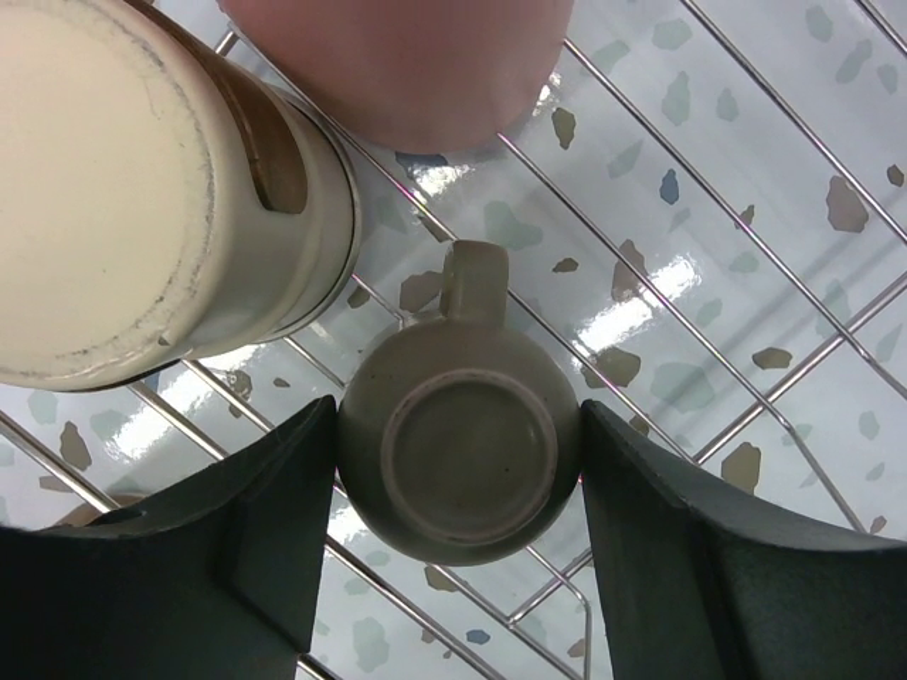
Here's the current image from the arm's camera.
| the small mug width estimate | 2.1 inches. |
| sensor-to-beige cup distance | 3.3 inches. |
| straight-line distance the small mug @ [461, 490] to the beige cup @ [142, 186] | 3.1 inches. |
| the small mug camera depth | 4.4 inches. |
